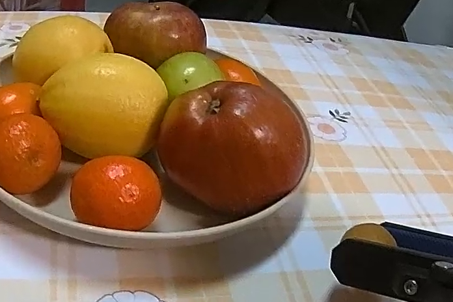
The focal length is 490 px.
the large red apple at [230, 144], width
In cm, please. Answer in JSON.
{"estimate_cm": 6.9}
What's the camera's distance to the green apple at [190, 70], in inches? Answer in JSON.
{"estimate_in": 10.2}
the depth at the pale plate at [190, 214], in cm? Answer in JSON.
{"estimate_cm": 24.2}
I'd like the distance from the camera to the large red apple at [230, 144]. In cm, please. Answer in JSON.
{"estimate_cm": 20.9}
